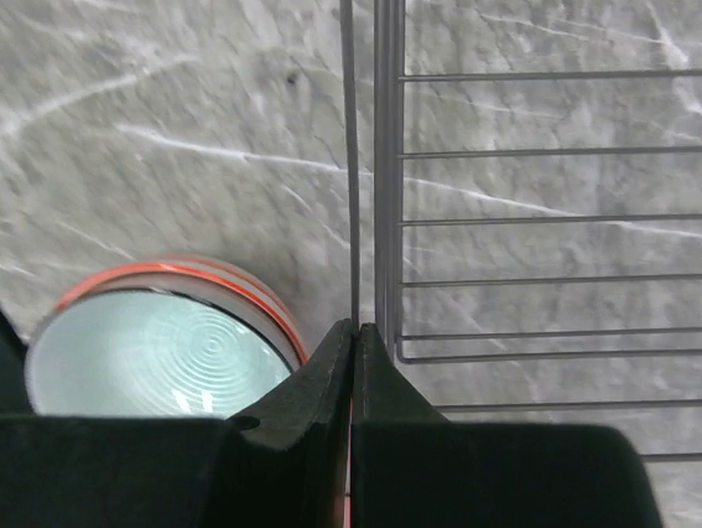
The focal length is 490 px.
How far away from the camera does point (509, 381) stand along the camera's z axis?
28.3 cm

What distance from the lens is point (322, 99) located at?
0.703 ft

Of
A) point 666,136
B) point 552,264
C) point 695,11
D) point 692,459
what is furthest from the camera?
point 692,459

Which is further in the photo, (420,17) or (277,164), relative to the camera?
(277,164)

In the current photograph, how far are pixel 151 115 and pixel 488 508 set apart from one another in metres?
0.229

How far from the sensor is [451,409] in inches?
11.64

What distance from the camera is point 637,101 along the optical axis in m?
0.208

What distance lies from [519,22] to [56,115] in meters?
0.205

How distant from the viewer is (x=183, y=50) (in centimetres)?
20.7

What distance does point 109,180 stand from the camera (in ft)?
0.772

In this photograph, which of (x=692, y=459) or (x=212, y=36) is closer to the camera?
(x=212, y=36)

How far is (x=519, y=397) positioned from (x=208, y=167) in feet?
0.714

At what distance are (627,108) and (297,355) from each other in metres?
0.179

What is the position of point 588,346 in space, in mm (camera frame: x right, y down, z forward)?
(136, 47, 270)

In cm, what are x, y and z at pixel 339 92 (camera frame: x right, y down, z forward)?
(-0.5, -7.4, 21.2)

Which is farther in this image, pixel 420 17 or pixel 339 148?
pixel 339 148

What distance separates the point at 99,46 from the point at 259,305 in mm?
129

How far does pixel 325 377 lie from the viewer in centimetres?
9.6

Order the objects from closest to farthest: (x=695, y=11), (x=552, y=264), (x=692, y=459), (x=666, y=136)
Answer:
(x=695, y=11) < (x=666, y=136) < (x=552, y=264) < (x=692, y=459)

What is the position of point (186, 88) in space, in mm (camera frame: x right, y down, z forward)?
(-71, -76, 214)

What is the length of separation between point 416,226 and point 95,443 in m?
0.215

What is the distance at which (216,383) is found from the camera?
0.215 metres

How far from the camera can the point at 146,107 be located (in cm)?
21.9
